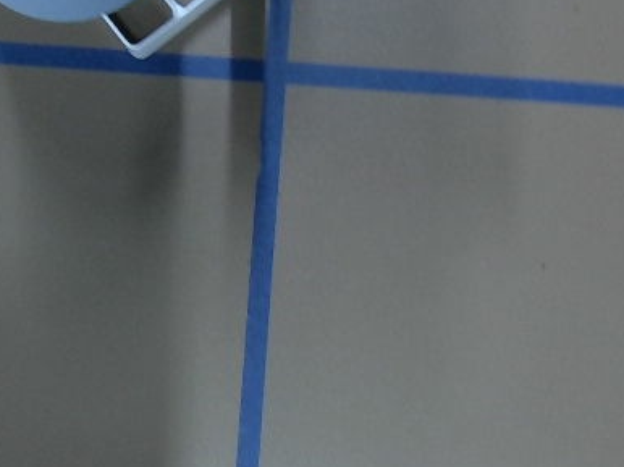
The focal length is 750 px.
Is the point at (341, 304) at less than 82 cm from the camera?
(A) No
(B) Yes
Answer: (B)
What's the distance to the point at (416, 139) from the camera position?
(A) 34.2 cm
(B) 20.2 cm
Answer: (A)
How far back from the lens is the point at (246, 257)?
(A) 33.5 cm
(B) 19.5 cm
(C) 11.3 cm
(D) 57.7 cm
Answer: (A)
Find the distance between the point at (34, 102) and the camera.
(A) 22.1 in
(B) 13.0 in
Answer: (B)
